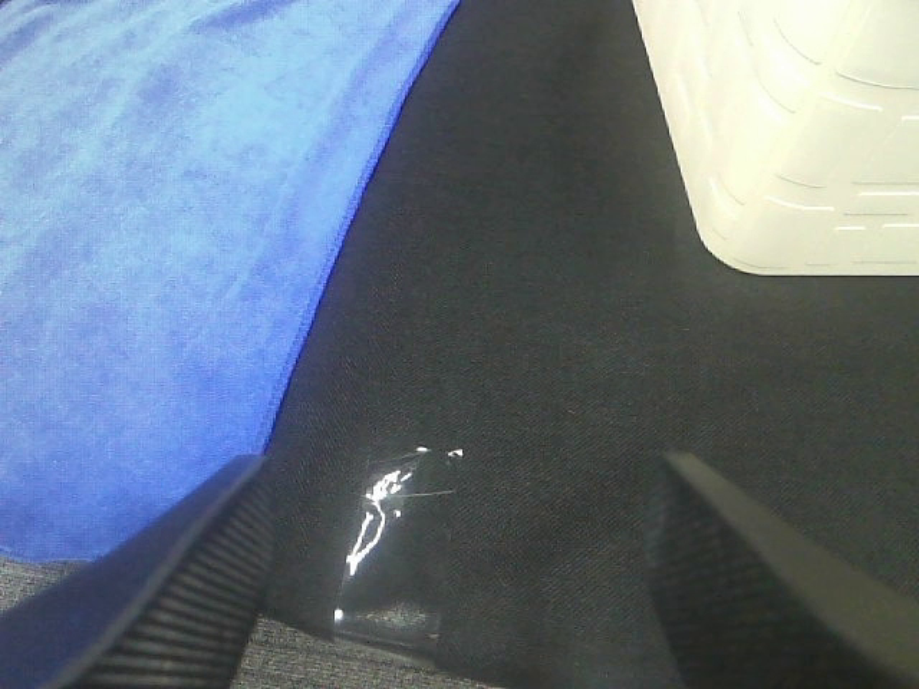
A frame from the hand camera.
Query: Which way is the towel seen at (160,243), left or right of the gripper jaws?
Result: left
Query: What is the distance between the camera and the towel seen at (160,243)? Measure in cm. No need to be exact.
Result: 41 cm
